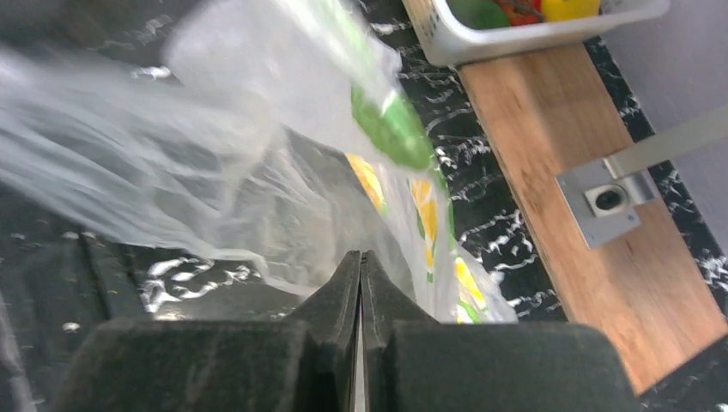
Question: What's the distance from the claw tips to the basket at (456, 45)?
(A) 18 cm (B) 33 cm (C) 10 cm (D) 5 cm
Answer: B

Question: How far from the tips of my gripper is the bag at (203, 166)?
(A) 6 cm (B) 55 cm (C) 26 cm (D) 12 cm
Answer: C

